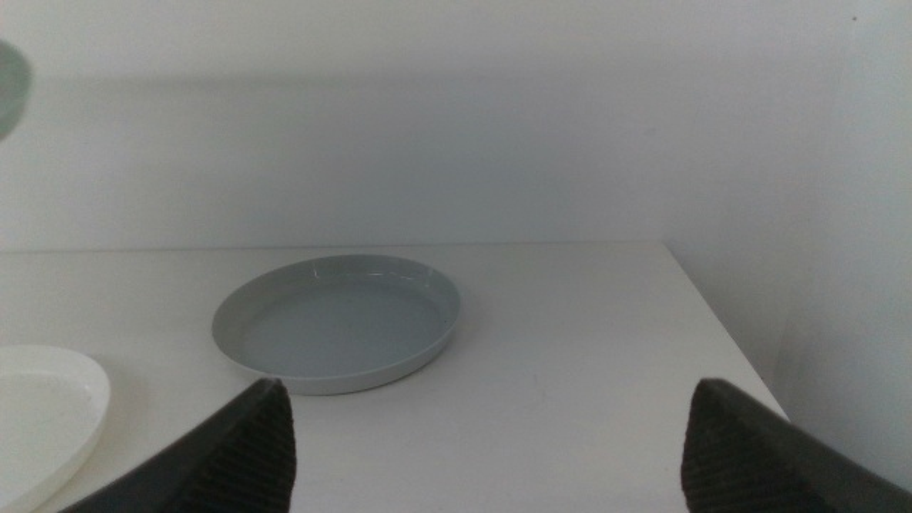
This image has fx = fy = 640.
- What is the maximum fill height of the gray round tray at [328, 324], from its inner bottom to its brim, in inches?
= 0.6
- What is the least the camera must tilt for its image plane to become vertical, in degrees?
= 24
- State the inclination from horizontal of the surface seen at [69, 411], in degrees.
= 1
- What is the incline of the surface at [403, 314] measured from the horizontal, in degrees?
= 1
